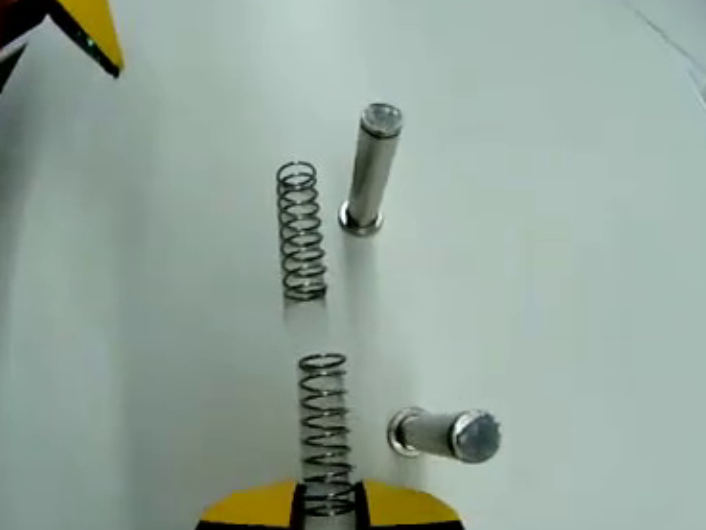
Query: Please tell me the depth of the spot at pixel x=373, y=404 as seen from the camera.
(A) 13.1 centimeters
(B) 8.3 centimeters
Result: (A) 13.1 centimeters
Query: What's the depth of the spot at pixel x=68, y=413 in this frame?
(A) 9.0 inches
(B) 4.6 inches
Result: (B) 4.6 inches
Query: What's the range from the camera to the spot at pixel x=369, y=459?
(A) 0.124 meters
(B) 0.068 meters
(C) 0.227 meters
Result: (A) 0.124 meters
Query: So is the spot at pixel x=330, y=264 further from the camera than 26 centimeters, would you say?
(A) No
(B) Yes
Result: (A) No
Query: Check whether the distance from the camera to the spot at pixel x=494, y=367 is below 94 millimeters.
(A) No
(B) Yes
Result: (A) No
